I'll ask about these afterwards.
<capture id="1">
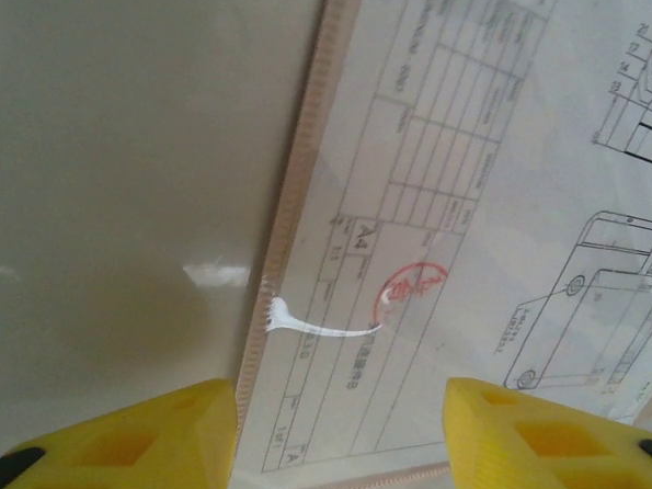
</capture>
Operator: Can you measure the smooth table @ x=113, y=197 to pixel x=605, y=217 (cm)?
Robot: 14.4 centimetres
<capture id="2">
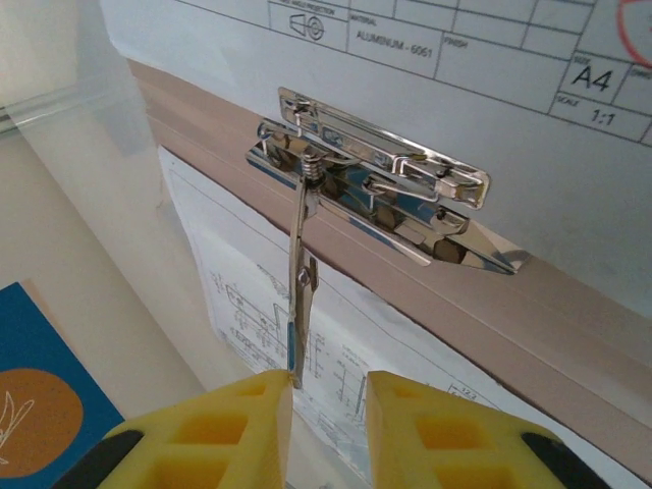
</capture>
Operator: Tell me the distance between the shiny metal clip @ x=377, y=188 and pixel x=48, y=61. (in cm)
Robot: 31.5 centimetres
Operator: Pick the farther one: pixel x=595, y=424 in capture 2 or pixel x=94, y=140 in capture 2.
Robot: pixel x=94, y=140 in capture 2
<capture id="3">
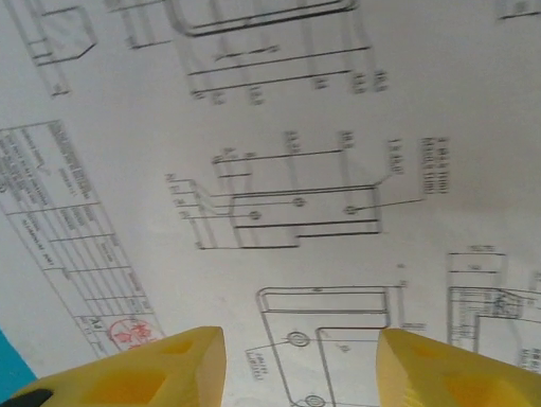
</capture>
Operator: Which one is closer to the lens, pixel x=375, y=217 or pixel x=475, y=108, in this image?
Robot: pixel x=475, y=108
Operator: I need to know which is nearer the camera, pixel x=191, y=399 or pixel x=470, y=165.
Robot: pixel x=191, y=399
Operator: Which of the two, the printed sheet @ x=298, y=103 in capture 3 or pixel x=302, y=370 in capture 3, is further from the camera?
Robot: pixel x=302, y=370 in capture 3
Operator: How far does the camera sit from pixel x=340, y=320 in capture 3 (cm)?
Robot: 13.7 centimetres
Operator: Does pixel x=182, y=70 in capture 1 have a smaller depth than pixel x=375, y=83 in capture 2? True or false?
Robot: true
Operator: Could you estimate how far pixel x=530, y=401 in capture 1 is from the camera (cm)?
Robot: 7.7 centimetres
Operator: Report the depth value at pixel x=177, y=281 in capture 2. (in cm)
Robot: 39.6 centimetres
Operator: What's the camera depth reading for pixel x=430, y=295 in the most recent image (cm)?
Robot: 12.2 centimetres
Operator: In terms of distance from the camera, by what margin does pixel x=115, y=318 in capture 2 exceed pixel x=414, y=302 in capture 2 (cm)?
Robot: 55.8 centimetres
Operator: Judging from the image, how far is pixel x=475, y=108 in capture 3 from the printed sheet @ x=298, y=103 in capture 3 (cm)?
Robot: 4.1 centimetres
